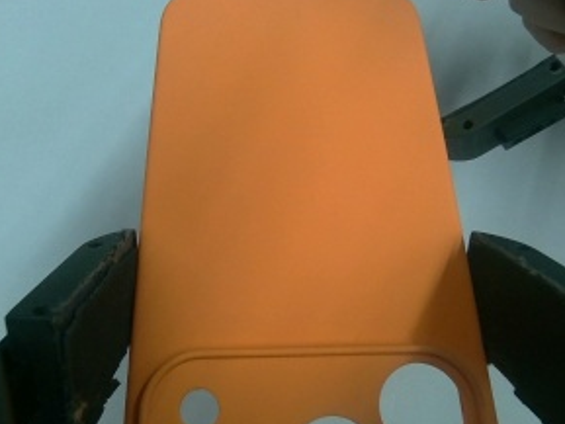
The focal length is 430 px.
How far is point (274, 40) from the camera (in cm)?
10.4
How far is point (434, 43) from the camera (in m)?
0.261
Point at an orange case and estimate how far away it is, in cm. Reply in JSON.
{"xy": [305, 282], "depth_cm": 8.2}
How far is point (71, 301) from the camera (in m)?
0.062
